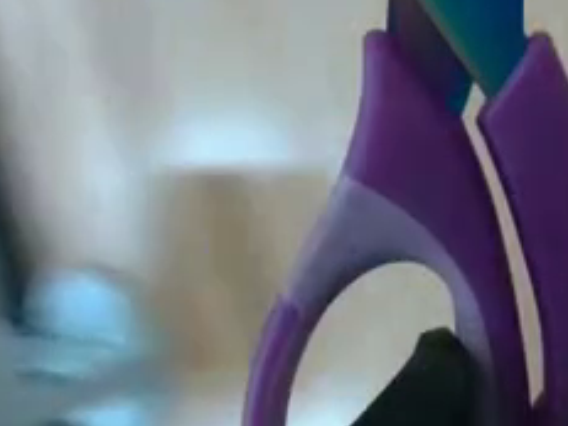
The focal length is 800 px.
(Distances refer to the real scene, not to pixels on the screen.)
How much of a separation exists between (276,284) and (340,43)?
0.367ft

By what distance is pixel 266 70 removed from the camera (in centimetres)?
34.2

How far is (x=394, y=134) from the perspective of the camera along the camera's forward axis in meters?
0.09

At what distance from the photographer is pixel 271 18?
0.34m

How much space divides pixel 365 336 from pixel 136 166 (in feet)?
0.49

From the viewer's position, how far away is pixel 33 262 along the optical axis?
1.604ft

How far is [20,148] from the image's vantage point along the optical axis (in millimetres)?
475

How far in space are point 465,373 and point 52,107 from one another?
391mm

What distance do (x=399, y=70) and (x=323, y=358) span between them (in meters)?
0.27

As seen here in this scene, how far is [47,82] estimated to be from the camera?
0.45 metres

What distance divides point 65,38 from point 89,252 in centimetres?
11.0

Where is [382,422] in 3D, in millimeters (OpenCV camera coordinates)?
(10, 20, 77)

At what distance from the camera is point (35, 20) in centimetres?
44.2

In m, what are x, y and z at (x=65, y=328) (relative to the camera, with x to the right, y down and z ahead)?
(-0.117, 0.064, 0.472)

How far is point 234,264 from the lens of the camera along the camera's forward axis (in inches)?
14.86

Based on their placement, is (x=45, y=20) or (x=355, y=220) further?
(x=45, y=20)

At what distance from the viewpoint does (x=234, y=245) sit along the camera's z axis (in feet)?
1.23

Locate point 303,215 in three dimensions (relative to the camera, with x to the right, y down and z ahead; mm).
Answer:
(10, 1, 344)

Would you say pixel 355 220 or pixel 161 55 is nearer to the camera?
pixel 355 220

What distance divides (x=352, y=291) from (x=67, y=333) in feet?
0.66
